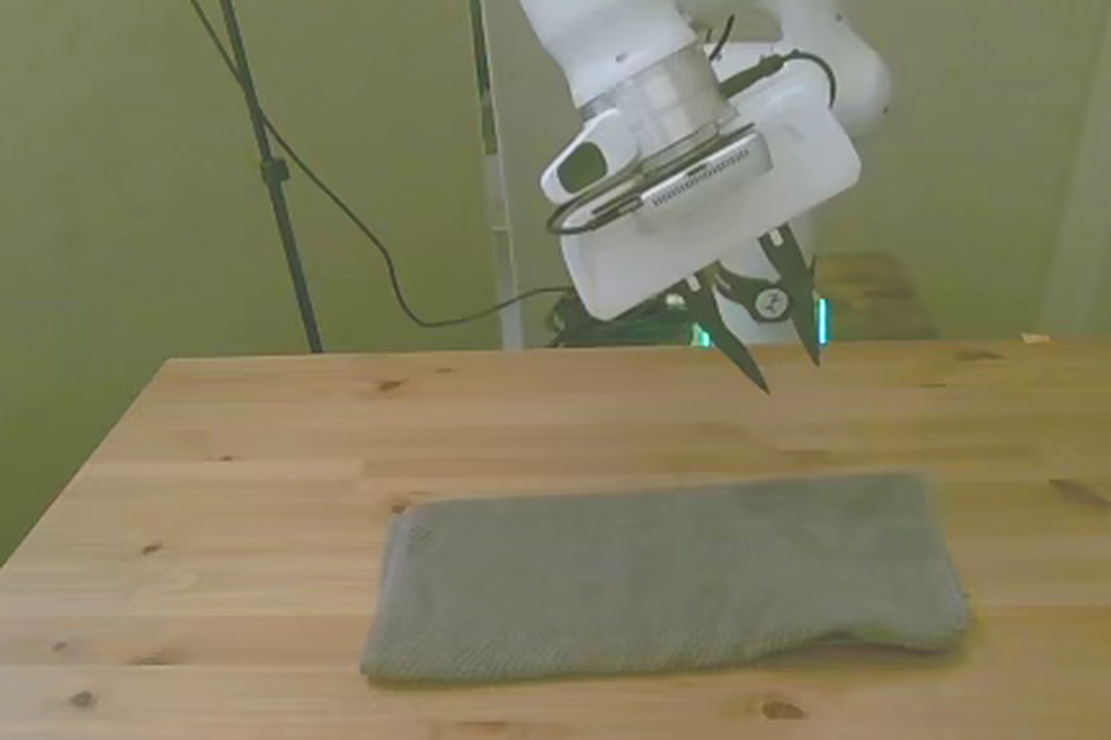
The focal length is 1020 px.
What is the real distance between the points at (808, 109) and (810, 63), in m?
0.032
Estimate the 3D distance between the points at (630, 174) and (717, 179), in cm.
5.7
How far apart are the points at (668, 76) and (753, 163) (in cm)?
8.2
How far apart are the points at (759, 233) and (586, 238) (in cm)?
11.3
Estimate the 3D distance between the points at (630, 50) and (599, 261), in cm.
13.0
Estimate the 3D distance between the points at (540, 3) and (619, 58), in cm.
5.7
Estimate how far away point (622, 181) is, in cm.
63.3
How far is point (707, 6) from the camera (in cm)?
64.9
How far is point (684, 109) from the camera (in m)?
0.609
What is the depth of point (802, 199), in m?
0.652
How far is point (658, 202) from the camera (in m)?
0.650
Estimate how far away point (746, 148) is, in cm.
64.3
